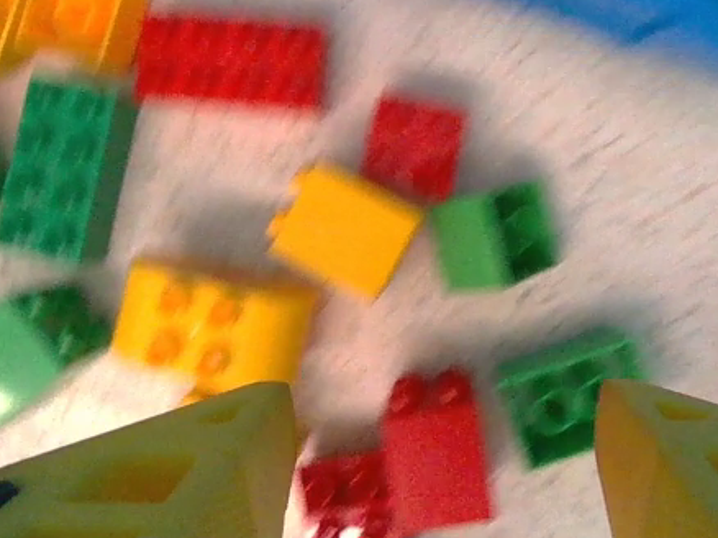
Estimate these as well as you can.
The green brick seen at (77, 127) lies, in relation to the yellow brick seen at (343, 233), on the left side of it in the image.
The way the green brick seen at (77, 127) must go, vertically in the frame, to land at the yellow brick seen at (343, 233) is down.
